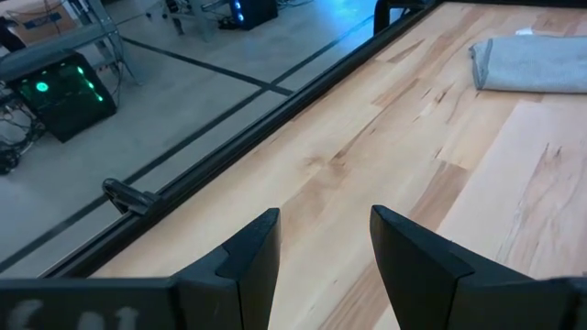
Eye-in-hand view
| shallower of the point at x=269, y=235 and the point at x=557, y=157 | The point at x=269, y=235. |
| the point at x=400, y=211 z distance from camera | 27.4 cm. |
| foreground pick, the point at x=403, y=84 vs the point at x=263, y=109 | The point at x=403, y=84. |
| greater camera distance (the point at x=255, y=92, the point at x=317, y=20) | The point at x=317, y=20. |
